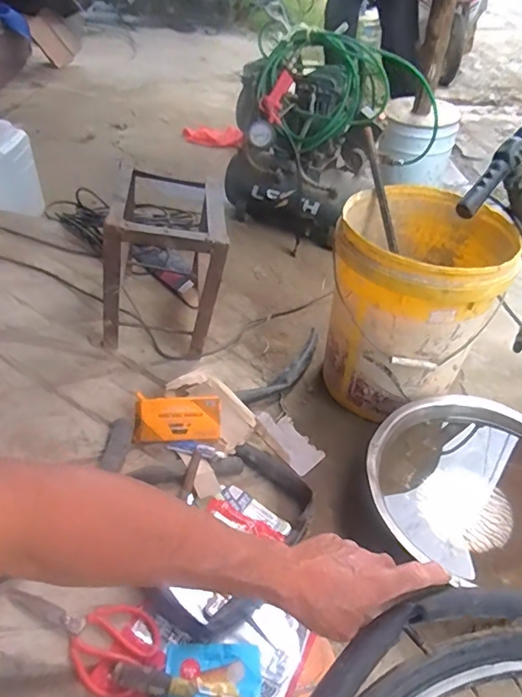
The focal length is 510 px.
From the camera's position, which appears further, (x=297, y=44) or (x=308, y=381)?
(x=297, y=44)

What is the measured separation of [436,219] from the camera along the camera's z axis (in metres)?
1.03

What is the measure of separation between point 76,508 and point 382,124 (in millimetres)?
1295

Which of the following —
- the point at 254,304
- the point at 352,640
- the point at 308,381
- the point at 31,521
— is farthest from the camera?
the point at 254,304

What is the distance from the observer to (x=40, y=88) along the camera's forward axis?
2494 millimetres

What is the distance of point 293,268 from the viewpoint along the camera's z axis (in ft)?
4.80

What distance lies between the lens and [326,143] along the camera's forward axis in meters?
1.43

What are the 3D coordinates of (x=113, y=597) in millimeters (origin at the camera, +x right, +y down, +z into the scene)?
(-200, 338, 674)

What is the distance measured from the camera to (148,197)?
5.311ft

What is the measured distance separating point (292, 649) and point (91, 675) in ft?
0.85

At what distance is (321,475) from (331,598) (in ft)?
1.59

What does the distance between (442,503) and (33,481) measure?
74.0 cm

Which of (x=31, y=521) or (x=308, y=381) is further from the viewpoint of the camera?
(x=308, y=381)

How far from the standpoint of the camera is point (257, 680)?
0.63m

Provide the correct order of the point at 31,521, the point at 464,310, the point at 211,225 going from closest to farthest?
1. the point at 31,521
2. the point at 464,310
3. the point at 211,225

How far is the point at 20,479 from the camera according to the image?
31.7cm

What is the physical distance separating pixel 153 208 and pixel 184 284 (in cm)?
50.8

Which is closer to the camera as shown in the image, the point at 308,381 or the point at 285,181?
the point at 308,381

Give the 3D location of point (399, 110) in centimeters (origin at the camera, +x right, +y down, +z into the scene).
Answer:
(51.8, -88.7, 195.1)

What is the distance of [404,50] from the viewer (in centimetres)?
239.2

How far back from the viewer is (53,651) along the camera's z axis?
0.62 metres

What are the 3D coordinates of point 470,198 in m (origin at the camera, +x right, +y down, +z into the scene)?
(0.323, -0.230, 0.796)

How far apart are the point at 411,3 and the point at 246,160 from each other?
1430 mm
